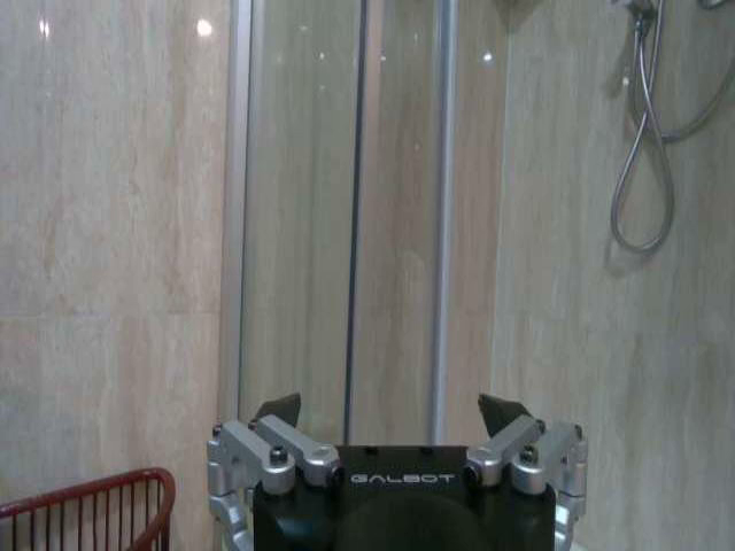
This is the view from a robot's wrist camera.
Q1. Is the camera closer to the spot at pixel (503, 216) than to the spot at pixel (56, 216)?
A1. Nope.

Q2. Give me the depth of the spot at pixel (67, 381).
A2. Approximately 582mm.

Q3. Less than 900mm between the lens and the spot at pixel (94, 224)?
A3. Yep.

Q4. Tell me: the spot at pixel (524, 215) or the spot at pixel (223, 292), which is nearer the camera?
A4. The closer one is the spot at pixel (223, 292).

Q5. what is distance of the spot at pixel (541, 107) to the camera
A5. I'd say 1106mm.

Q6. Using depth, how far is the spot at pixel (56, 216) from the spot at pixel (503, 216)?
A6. Around 1086mm.

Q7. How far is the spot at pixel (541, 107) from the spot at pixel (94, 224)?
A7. It's about 1119mm.

